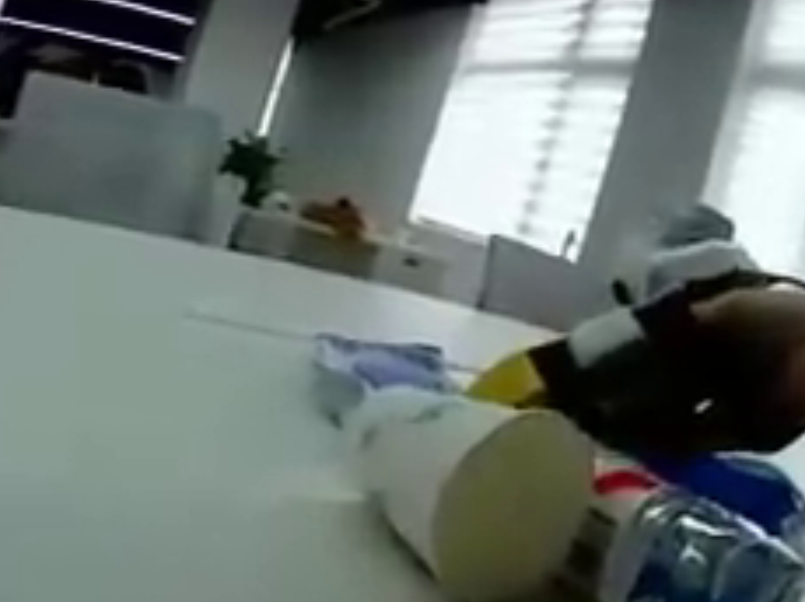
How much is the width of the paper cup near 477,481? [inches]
~3.3 inches
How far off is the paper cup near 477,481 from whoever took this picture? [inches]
~9.9 inches
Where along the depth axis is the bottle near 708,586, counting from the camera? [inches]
~9.5 inches
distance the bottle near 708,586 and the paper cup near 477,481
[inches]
~3.6 inches
